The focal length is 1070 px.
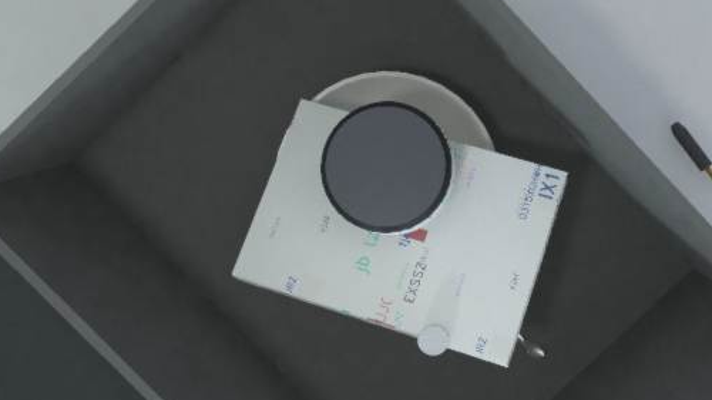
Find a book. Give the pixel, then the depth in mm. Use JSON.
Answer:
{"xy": [415, 269], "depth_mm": 697}

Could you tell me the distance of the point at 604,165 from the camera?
763 mm

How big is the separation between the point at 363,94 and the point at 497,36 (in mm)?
139

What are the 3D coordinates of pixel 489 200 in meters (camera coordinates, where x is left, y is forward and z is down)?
(-0.088, 0.701, 0.000)

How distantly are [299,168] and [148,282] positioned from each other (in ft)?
0.430

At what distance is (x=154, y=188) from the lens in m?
0.820

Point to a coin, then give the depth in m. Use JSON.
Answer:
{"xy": [433, 339], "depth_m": 0.677}

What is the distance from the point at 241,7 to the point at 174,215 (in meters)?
0.166

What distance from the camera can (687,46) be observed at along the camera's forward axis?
79.5cm

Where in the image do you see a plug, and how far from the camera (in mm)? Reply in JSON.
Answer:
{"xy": [694, 150], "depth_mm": 794}

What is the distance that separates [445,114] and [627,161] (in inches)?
7.57

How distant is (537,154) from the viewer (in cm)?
80.6

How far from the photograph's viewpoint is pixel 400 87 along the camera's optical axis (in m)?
0.780

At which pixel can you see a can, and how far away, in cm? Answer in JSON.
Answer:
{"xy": [388, 168], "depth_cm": 67.6}

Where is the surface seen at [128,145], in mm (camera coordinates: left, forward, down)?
(171, 817, -41)

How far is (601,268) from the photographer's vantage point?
0.815 m

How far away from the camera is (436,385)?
2.725 ft

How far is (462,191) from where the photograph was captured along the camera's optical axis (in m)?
0.706
